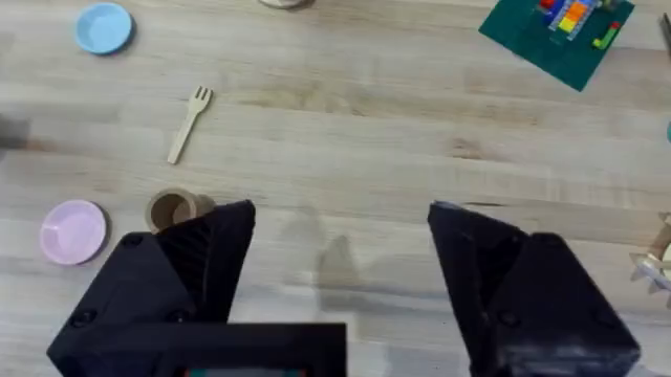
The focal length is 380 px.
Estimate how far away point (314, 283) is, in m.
0.462
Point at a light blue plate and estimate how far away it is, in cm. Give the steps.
Location: (103, 30)
Edge pixels: (76, 28), (132, 28)
Apparent size = 132 - 76 = 56 px
True size ≈ 8.0 cm
Depth = focal length · true size / apparent size = 380 · 8.0 / 56 = 54.3 cm
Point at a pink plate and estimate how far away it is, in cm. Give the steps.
Location: (73, 230)
Edge pixels: (40, 232), (105, 232)
Apparent size = 105 - 40 = 65 px
True size ≈ 8.1 cm
Depth = focal length · true size / apparent size = 380 · 8.1 / 65 = 47.4 cm
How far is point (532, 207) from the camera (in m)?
0.479
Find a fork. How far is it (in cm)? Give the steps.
Location: (201, 97)
Edge pixels: (168, 159), (206, 88)
Apparent size = √((206 - 168)² + (159 - 88)²) = 81 px
True size ≈ 10.8 cm
Depth = focal length · true size / apparent size = 380 · 10.8 / 81 = 50.7 cm
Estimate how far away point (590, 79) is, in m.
0.515
